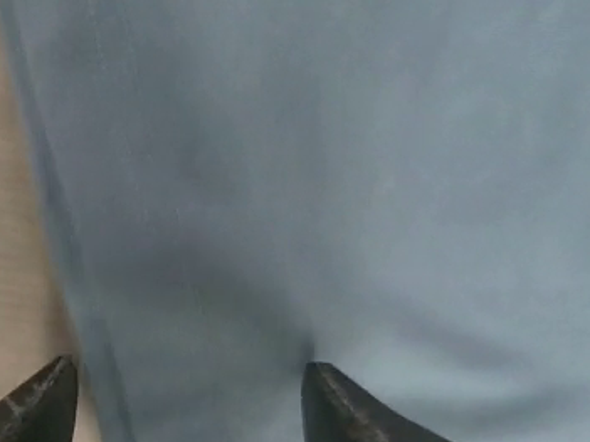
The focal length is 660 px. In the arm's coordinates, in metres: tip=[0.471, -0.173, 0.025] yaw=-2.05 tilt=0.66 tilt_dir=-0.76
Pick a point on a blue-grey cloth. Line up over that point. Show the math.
Blue-grey cloth: at (405, 136)
Where the gripper would land: (187, 363)
Error right in the image ≈ 0.051 m
Error up in the image ≈ 0.052 m
Image right, in the arm's axes = (cos(yaw), sin(yaw)) = (cos(-2.05), sin(-2.05)) = (-0.461, -0.887)
Image up, in the arm's axes = (-sin(yaw), cos(yaw)) = (0.887, -0.461)
Move = error right * image right + error up * image up = 0.051 * (-0.461, -0.887) + 0.052 * (0.887, -0.461) = (0.023, -0.069) m
New position = tip + move = (0.471, -0.173) + (0.023, -0.069) = (0.494, -0.242) m
Distance to move = sqrt(0.023^2 + (-0.069)^2) = 0.073 m
Lined up already (within 0.02 m)? 0.073 >= 0.02, so no
